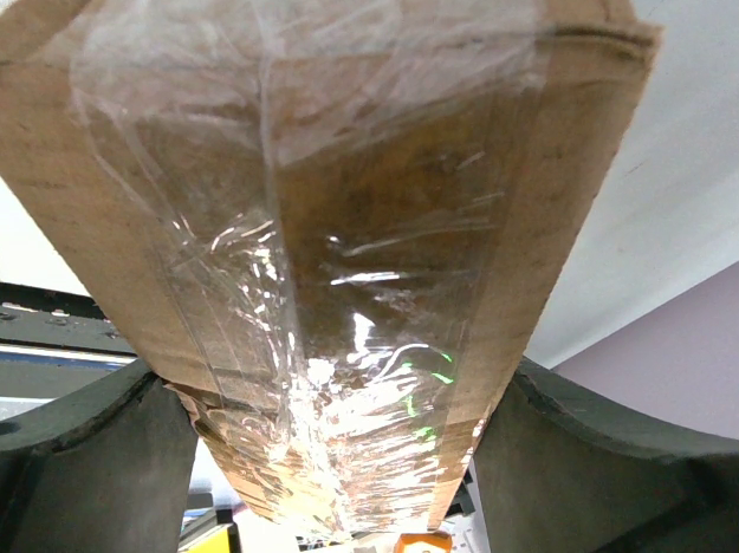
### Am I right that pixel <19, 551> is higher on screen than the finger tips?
No.

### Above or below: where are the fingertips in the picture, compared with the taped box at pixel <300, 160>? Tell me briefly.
The fingertips appear below the taped box at pixel <300, 160> in the picture.

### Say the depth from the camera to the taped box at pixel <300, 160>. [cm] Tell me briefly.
Depth: 5.5 cm.

